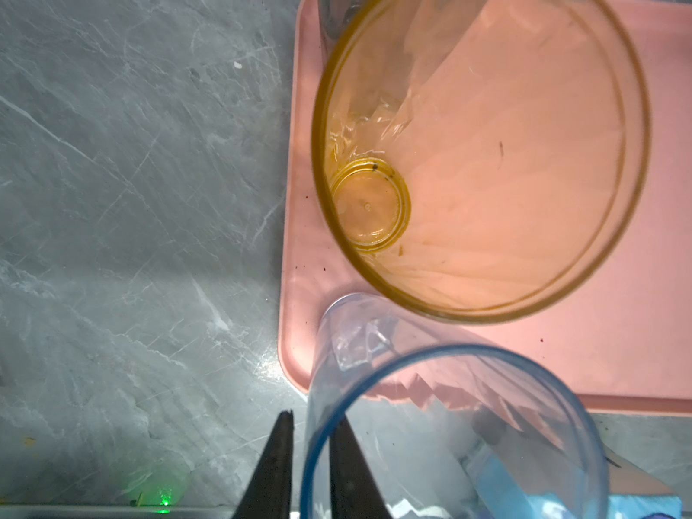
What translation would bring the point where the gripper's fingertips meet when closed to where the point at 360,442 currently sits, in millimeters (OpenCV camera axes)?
(18, 33, 52)

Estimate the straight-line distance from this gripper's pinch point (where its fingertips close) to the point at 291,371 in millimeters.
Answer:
124

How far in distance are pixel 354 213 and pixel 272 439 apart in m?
0.157

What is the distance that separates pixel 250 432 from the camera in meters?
0.214

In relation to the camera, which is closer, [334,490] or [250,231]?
[334,490]

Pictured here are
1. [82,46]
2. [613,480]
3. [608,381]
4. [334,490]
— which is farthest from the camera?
[608,381]

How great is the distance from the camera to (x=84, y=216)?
18.7 cm

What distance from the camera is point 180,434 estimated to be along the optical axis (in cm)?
20.6

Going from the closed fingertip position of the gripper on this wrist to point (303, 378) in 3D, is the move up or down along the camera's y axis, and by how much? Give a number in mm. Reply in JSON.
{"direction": "down", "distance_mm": 32}

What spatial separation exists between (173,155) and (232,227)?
0.062 metres

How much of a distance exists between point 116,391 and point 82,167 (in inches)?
6.04

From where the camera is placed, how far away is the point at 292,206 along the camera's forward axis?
0.205 meters

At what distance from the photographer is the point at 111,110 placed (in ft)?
0.612

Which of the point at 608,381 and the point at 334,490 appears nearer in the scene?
the point at 334,490

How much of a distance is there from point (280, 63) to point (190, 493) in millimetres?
305

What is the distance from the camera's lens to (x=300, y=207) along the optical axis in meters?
0.206

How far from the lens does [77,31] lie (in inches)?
7.11

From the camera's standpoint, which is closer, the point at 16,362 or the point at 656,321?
the point at 16,362

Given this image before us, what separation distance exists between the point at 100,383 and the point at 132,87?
0.201m

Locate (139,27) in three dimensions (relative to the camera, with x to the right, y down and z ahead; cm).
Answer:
(-14.2, -14.9, 18.6)

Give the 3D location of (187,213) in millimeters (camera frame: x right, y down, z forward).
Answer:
(-114, -31, 198)

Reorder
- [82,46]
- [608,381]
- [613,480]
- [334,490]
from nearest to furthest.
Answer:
[334,490], [82,46], [613,480], [608,381]

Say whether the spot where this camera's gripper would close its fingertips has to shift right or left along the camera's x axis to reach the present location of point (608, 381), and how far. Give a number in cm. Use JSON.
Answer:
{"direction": "right", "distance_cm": 21.4}

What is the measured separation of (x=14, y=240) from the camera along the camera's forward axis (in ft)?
0.593

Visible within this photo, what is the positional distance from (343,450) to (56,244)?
241 millimetres

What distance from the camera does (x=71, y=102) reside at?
0.182 meters

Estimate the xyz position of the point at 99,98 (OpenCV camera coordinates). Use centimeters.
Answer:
(-17.1, -10.5, 18.5)
